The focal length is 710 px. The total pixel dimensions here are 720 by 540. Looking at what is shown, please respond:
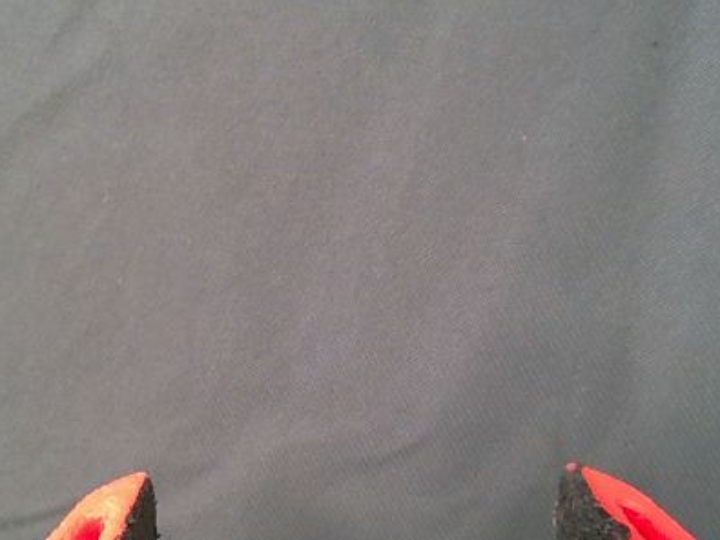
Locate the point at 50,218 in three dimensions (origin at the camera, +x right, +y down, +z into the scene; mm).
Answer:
(-70, -12, 155)

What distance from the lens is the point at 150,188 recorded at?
0.155 metres

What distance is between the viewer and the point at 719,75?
15.2 cm

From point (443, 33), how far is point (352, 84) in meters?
0.022

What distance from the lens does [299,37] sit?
157 millimetres

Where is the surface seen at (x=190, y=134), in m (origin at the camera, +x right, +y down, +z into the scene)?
(-0.038, -0.030, 0.156)

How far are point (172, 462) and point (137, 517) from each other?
69 millimetres

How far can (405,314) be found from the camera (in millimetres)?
150

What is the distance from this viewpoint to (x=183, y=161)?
0.510ft

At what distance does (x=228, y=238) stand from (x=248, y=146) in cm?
2.0

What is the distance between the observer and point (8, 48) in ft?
0.523

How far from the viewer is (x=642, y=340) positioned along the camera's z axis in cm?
14.8

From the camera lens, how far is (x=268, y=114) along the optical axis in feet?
0.511

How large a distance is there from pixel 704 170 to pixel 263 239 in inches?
3.61

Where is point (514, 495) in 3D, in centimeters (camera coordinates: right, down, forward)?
(3.2, 4.7, 14.5)

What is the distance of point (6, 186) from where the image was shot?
156 millimetres

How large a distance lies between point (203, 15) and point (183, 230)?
0.048m

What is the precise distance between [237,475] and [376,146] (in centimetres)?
7.7
